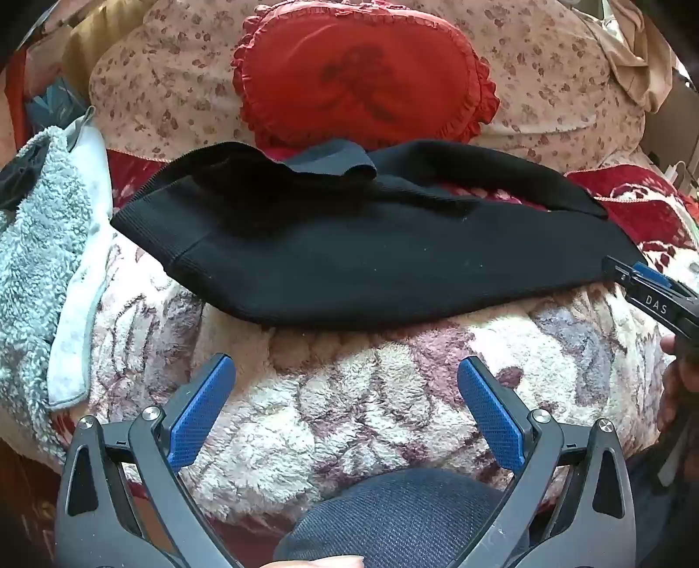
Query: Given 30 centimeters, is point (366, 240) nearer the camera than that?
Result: Yes
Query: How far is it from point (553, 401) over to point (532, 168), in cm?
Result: Around 28.4 centimeters.
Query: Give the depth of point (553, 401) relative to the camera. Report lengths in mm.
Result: 143 millimeters.
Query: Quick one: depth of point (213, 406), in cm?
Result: About 8.8 centimeters from the camera.
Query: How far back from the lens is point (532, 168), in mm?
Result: It's 265 millimeters away.
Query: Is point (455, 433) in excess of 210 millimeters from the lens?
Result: No
